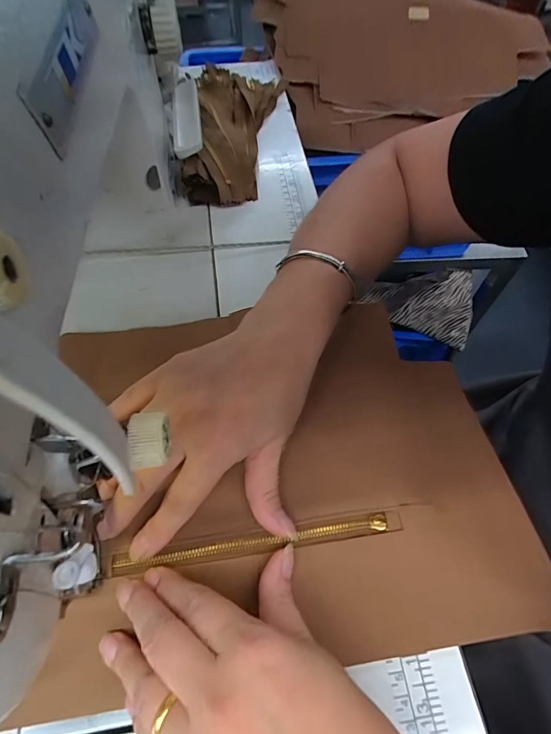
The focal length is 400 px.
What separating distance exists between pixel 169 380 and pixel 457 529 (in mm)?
197

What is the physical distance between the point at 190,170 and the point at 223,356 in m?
0.25

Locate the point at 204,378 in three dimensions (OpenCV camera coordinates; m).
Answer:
(-0.041, 0.007, 0.226)

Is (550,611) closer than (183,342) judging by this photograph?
Yes

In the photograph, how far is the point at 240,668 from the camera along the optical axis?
6.46 inches

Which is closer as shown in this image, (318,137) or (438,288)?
(318,137)

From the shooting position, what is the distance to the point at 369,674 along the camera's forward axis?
211 mm

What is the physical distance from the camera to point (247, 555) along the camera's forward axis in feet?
0.78

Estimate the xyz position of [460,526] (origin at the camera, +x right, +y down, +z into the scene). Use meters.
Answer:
(0.114, 0.098, 0.245)

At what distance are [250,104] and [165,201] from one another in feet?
0.74

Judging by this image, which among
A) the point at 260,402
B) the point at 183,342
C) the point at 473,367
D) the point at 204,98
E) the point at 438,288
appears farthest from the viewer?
the point at 473,367

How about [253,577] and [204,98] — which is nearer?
[253,577]

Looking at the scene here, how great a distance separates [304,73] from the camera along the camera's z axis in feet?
1.93

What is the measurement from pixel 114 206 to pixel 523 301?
0.98 meters

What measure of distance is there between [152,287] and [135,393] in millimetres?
138

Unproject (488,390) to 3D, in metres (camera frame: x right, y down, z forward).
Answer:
(0.252, 0.028, 0.469)

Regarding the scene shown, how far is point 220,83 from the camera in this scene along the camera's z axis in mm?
470

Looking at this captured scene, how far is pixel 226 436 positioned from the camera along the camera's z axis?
21.4 cm

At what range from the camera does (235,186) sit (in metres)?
0.39

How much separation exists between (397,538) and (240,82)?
52.0 centimetres

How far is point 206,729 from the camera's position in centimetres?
15.4

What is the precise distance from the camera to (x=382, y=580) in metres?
0.23

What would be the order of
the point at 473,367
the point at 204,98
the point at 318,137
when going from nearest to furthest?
1. the point at 204,98
2. the point at 318,137
3. the point at 473,367
